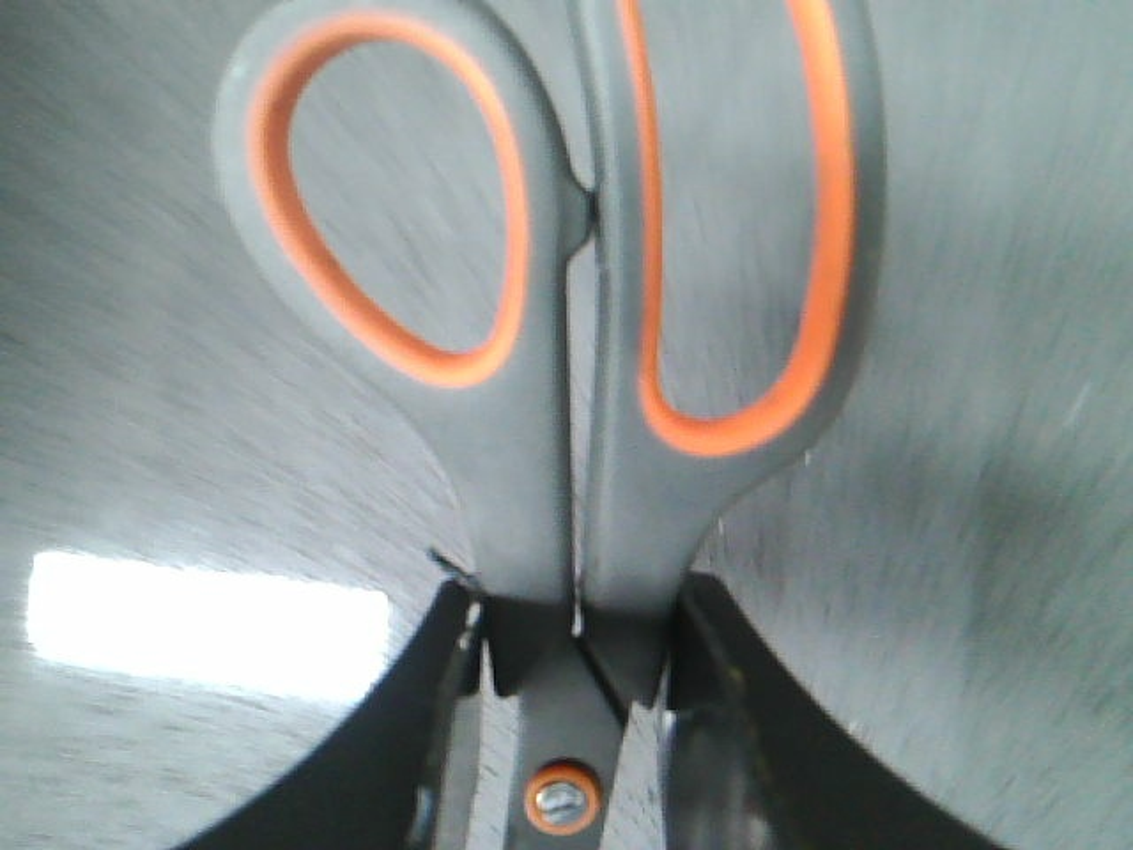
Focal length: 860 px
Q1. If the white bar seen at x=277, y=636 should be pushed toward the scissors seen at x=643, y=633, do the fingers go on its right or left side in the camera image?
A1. left

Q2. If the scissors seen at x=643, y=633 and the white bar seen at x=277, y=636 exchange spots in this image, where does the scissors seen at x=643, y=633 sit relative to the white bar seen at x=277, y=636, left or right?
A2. left

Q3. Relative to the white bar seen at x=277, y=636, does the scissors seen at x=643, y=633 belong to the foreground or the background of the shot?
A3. the foreground

